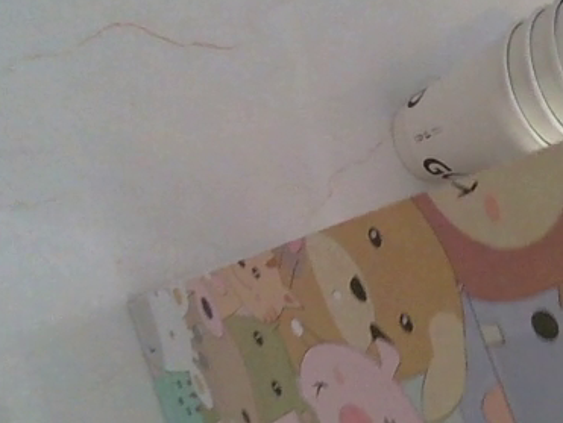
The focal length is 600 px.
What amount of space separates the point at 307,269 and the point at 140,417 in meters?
0.166

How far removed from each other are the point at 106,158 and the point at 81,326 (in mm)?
85

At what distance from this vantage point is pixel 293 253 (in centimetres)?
17.2

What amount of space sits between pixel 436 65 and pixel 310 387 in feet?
1.162

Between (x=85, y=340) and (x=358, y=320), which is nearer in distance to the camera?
(x=358, y=320)

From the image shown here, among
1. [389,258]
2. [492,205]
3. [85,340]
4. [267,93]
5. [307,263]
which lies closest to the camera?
[492,205]

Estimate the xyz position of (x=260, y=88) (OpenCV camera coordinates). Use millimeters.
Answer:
(-12, -75, 374)

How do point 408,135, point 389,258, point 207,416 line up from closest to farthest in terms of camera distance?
point 389,258, point 207,416, point 408,135

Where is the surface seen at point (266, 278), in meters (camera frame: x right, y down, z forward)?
(-0.004, 0.021, 0.187)

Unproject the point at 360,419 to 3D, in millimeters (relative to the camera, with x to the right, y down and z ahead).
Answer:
(22, 59, 165)

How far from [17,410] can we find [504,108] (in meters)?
0.292

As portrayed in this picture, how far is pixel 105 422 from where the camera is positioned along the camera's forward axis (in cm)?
28.1

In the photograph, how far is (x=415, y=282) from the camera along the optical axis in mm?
134

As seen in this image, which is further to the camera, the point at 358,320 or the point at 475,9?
the point at 475,9

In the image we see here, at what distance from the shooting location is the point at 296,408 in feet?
0.628

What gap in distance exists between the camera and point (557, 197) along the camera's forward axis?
0.331ft

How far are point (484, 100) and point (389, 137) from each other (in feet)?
0.294

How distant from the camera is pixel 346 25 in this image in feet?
1.401

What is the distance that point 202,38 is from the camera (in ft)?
1.180

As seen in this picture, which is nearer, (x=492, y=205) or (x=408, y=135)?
(x=492, y=205)

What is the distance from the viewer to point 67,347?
0.919ft

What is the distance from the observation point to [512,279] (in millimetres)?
113

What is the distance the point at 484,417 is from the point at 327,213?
0.844 ft
